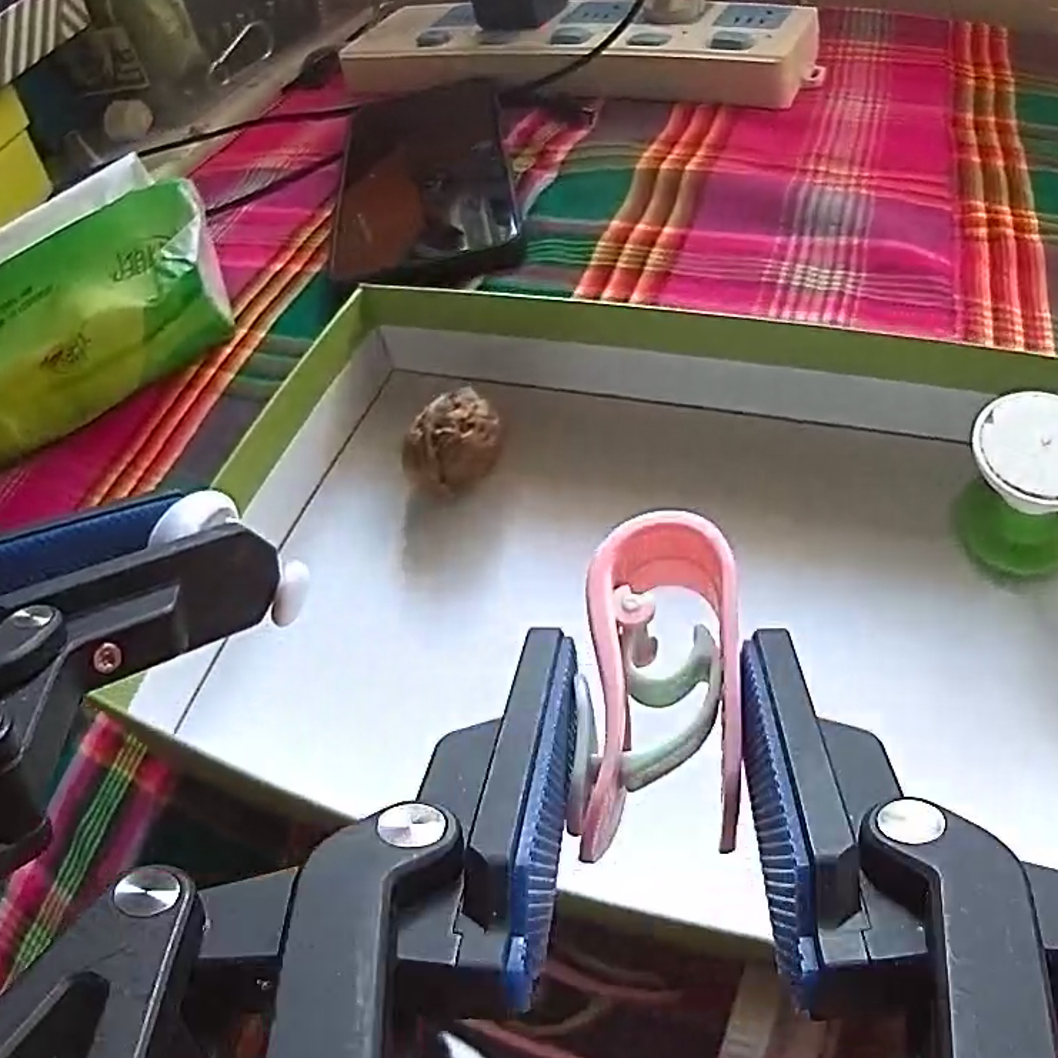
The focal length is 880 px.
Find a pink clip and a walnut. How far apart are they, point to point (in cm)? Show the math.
Pink clip: at (657, 550), depth ≈ 12.3 cm
Walnut: at (451, 447), depth ≈ 22.0 cm
Gap in the image plane ≈ 5.3 cm
Depth gap = 22.0 − 12.3 = 9.7 cm
Distance = √(gap in the image plane² + depth gap²) = √(5.3² + 9.7²) = 11.1 cm
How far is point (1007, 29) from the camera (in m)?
0.421
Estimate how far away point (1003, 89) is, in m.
0.377
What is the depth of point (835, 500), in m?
0.220
